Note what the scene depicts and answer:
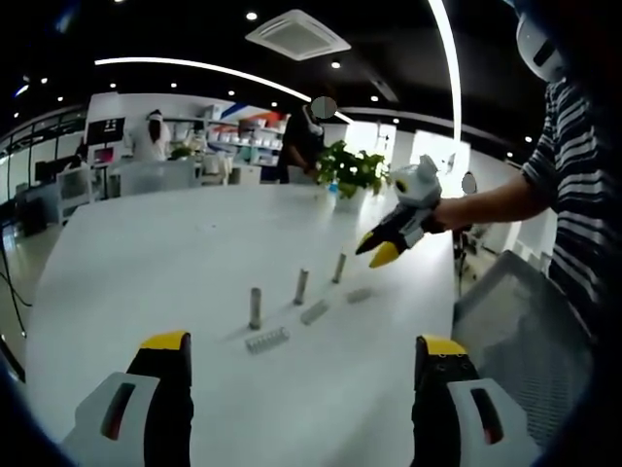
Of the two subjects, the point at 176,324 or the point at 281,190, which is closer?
the point at 176,324

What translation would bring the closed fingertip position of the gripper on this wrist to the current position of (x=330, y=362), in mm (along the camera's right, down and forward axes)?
(22, 80, 91)

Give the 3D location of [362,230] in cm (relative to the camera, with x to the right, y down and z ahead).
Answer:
(19.5, -4.0, 71.6)

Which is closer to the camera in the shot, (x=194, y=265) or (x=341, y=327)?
(x=341, y=327)

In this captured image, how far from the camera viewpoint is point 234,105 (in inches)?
161.65

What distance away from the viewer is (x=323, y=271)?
1.306ft

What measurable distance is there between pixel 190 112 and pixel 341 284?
209.47 inches

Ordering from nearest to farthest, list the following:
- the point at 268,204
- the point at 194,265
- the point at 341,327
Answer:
the point at 341,327 < the point at 194,265 < the point at 268,204

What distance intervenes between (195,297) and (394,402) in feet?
0.955

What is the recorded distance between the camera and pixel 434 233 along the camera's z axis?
0.316 meters

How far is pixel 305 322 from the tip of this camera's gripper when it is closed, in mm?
156

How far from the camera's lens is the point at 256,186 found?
1.238 meters

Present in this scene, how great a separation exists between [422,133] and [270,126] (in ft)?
12.842

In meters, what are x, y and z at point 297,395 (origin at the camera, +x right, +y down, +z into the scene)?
(-0.010, 0.151, 0.160)

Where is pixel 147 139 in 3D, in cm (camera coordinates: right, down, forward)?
(-166.6, -105.3, 144.3)

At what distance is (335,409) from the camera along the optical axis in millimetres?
149

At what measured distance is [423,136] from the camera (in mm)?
4050

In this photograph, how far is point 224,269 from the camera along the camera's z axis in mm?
344

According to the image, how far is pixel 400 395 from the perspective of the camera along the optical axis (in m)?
0.163

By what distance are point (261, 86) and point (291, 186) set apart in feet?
15.096

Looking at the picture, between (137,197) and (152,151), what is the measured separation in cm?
140.5

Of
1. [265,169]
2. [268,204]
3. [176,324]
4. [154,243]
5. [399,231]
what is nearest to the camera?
[176,324]

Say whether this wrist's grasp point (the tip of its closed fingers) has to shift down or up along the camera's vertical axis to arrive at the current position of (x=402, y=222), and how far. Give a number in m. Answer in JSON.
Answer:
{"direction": "up", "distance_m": 0.092}

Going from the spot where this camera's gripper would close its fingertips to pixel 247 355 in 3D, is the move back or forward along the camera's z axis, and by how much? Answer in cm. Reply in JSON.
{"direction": "forward", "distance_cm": 8.0}

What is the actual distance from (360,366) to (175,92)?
5.614m

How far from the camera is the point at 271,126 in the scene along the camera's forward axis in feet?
15.692

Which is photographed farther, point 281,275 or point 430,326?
point 281,275
